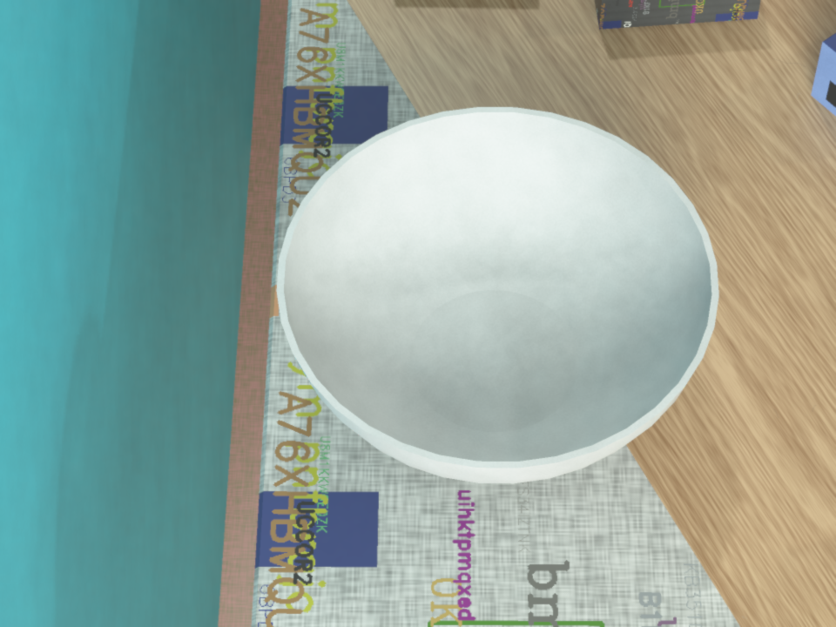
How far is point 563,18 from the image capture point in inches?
42.87

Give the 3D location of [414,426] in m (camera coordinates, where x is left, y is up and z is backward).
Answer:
(0.002, -0.049, -0.946)

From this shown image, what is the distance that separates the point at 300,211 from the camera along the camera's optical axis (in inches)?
36.91

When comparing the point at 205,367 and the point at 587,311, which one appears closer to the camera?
the point at 587,311

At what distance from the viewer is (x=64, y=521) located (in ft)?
3.159

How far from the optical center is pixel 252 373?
1.731m

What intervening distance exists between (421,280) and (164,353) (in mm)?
346

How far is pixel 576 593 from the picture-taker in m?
0.908

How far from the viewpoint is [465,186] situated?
98.8 centimetres

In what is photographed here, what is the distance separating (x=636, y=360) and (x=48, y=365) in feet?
0.838

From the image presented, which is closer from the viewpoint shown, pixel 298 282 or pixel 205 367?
pixel 298 282

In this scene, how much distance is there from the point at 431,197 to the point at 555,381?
0.103m

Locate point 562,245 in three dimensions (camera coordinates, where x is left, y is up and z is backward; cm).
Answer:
(-6.6, 3.1, -98.9)

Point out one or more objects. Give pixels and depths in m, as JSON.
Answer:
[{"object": "bowl", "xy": [497, 293], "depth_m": 0.990}]

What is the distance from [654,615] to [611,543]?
0.122ft

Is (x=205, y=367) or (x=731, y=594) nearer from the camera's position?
(x=731, y=594)

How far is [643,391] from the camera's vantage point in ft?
3.069

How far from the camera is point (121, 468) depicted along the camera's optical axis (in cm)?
112.9
